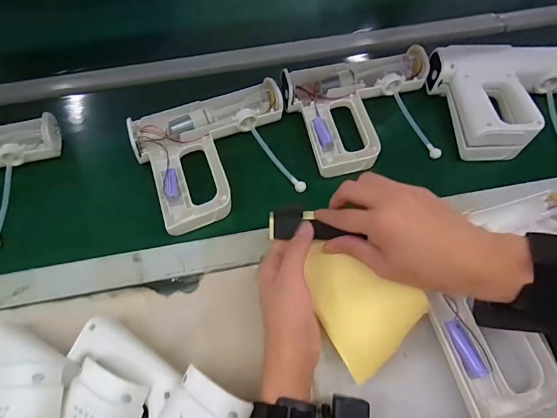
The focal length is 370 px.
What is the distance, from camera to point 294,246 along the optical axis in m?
0.341

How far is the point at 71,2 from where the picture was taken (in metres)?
0.813

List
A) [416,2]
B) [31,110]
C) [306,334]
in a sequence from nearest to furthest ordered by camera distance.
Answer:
[306,334] → [31,110] → [416,2]

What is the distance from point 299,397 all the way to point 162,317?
0.164 metres

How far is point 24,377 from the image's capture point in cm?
27.5

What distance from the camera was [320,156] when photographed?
489mm

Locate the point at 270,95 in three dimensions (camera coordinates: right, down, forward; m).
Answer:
(-0.013, -0.162, 0.527)

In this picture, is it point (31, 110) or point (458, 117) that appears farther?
point (31, 110)

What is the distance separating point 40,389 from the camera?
0.275 metres

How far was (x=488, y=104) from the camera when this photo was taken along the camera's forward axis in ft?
1.661

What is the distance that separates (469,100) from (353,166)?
7.46 inches

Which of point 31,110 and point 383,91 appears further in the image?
point 31,110

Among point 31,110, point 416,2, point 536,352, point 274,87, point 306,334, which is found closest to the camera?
point 306,334

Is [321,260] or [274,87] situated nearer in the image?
[321,260]

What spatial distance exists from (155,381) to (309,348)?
0.135 m

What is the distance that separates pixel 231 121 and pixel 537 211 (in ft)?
1.244

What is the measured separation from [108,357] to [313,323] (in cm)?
18.5

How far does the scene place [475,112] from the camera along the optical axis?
510mm

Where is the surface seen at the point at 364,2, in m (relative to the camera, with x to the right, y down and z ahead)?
(0.220, -0.539, 0.987)

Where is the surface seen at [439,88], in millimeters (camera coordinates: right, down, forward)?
(233, -176, 564)

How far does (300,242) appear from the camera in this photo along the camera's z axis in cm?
34.2

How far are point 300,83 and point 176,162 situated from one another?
0.739ft

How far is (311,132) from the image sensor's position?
51.1 centimetres
